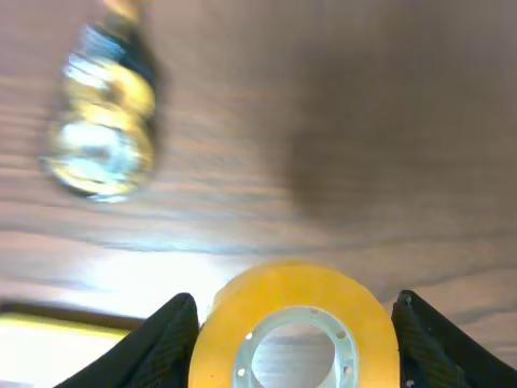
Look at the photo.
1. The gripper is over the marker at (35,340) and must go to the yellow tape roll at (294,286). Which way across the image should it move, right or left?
right
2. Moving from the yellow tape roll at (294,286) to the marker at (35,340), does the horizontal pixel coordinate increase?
no
